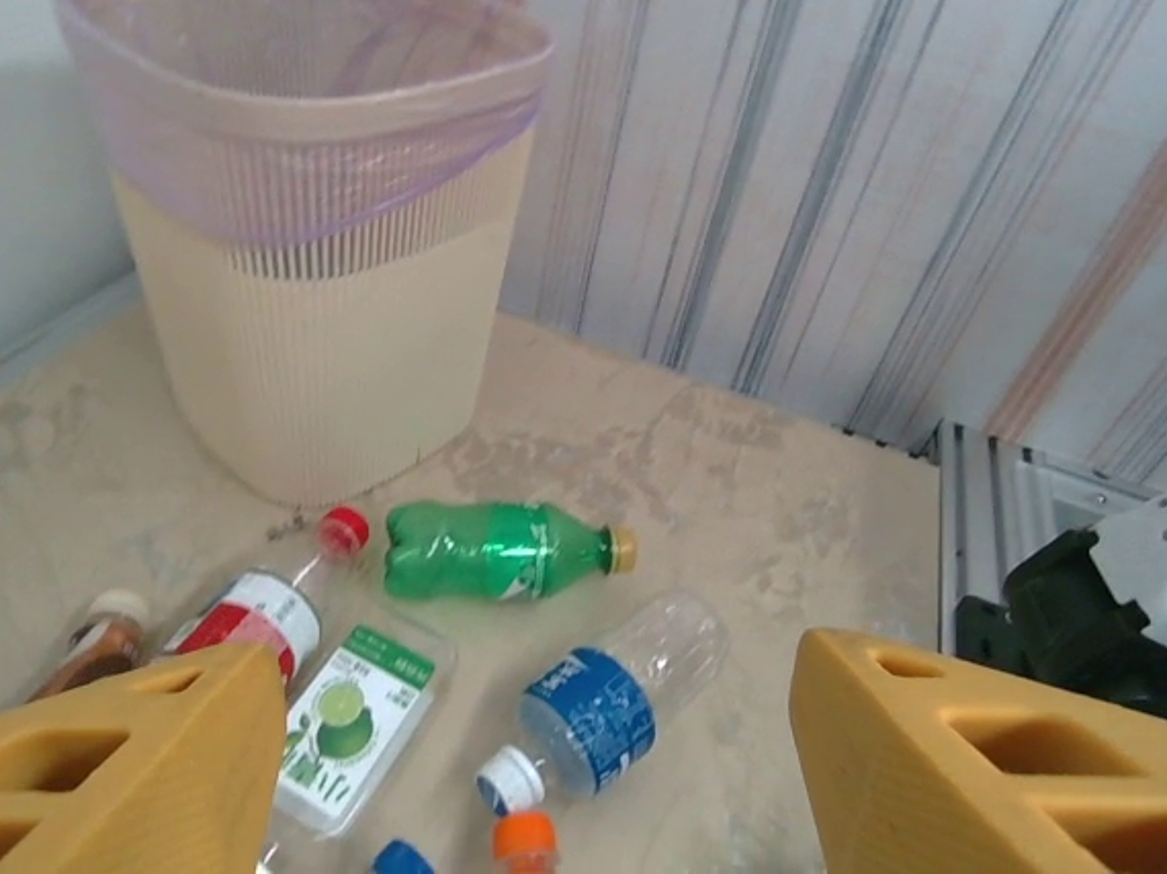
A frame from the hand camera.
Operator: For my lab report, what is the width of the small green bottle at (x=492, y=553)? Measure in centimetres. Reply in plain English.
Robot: About 6.1 centimeters.
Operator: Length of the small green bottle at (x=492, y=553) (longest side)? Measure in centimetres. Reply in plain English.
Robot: It comes to about 15.7 centimeters.
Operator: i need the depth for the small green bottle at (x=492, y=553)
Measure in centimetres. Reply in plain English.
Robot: 48.6 centimeters from the camera.
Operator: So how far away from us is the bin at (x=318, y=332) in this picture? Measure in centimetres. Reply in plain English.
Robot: It's 45.6 centimeters away.
